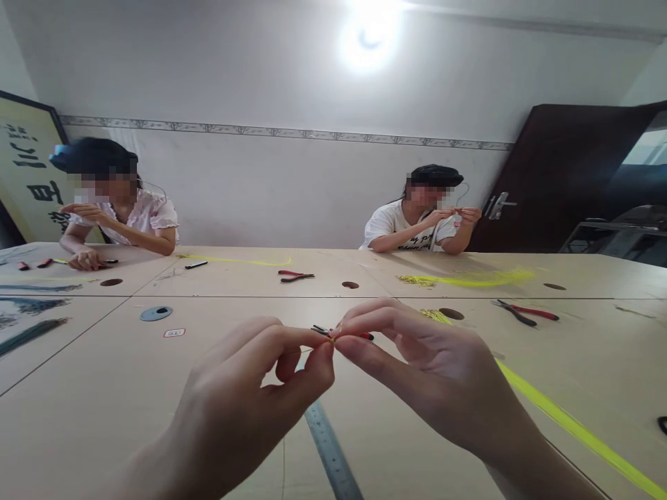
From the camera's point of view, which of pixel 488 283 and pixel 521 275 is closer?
pixel 488 283

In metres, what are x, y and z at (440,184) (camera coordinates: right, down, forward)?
(0.467, -0.395, 1.115)

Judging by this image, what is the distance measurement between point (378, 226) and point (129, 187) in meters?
1.098

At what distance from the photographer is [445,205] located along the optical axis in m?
1.171

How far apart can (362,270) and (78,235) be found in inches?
47.78

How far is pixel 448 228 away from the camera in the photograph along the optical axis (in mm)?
1286

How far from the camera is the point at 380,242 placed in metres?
1.106

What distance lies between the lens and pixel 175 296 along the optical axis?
0.528 m

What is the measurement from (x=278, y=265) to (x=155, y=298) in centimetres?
41.6

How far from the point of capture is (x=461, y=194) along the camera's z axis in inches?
46.26

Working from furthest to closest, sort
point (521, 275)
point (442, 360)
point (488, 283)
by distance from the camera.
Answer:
point (521, 275) → point (488, 283) → point (442, 360)

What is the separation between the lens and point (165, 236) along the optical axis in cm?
78.2

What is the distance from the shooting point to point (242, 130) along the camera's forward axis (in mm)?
1619

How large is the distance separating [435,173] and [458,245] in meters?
0.448

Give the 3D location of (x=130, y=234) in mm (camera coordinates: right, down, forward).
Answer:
(-719, -74, 655)

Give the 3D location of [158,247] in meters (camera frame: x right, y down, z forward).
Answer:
(-0.684, -0.014, 0.747)

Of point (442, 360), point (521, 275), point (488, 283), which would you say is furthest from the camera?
point (521, 275)

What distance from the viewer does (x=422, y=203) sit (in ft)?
3.715

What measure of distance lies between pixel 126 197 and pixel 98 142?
231 millimetres

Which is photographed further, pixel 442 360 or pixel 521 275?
pixel 521 275

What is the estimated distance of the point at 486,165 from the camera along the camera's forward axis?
2.239 meters

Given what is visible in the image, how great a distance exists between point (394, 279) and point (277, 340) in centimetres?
75.0
